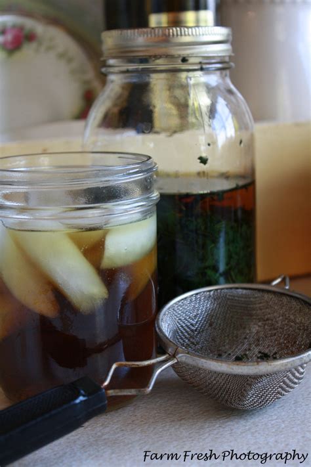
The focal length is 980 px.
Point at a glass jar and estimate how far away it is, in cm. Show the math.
Location: (185, 147)
Edge pixels: (151, 29), (222, 283)
Size in pixels = √((222 - 151)² + (283 - 29)²) = 264 px
Actual size ≈ 15.1 cm
Depth = focal length · actual size / size in pixels = 980 · 15.1 / 264 = 56.1 cm
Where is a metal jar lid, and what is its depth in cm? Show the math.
Location: (167, 42)
Edge pixels: (103, 43), (230, 41)
Size in pixels = √((230 - 103)² + (43 - 41)²) = 127 px
Actual size ≈ 7.0 cm
Depth = focal length · actual size / size in pixels = 980 · 7.0 / 127 = 54.0 cm
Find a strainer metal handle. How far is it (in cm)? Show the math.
Location: (140, 391)
Edge pixels: (103, 387), (176, 358)
Size in pixels = √((176 - 103)² + (387 - 358)²) = 79 px
Actual size ≈ 3.8 cm
Depth = focal length · actual size / size in pixels = 980 · 3.8 / 79 = 47.1 cm
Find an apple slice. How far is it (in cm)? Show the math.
Location: (64, 267)
Edge pixels: (14, 230), (101, 303)
Size in pixels = √((101 - 14)² + (303 - 230)²) = 114 px
Actual size ≈ 5.5 cm
Depth = focal length · actual size / size in pixels = 980 · 5.5 / 114 = 47.3 cm
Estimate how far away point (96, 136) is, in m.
0.591
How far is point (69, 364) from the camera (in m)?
0.489
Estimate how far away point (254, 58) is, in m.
0.691
